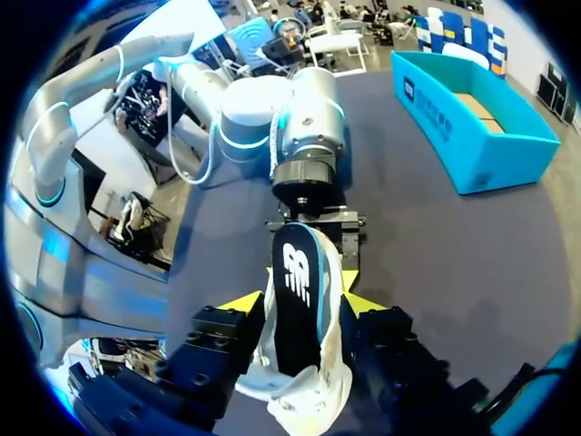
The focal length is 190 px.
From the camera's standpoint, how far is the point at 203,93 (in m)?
0.286

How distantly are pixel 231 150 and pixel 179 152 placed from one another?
1.478m

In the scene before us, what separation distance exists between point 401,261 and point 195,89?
0.502 metres

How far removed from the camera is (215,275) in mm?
337

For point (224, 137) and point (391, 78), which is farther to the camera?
point (391, 78)

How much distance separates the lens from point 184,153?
1411 millimetres

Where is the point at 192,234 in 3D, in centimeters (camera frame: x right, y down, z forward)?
(-27.3, 2.8, 41.3)

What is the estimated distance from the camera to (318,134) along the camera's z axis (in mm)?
233

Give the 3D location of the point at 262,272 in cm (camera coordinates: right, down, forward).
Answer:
(-6.8, 8.3, 30.8)

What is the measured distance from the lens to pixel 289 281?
17.1cm

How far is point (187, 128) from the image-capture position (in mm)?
1183

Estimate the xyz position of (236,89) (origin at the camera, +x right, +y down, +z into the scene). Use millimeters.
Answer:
(-105, -210, 233)

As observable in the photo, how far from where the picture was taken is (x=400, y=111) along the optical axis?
1.233 ft

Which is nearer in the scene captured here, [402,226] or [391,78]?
[402,226]

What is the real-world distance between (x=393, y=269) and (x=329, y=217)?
0.394 ft

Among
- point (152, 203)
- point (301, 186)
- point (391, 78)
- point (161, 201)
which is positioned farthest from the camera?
point (161, 201)

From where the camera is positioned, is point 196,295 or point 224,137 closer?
point 224,137

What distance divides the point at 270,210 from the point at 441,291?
0.324 meters

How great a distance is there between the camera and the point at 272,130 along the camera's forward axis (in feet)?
0.856

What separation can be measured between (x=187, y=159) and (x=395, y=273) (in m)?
1.840

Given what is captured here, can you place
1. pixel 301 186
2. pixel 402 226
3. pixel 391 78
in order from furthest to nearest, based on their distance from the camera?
pixel 391 78 → pixel 402 226 → pixel 301 186

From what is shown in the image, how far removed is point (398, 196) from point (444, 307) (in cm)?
19.1

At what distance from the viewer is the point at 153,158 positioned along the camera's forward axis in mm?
2045
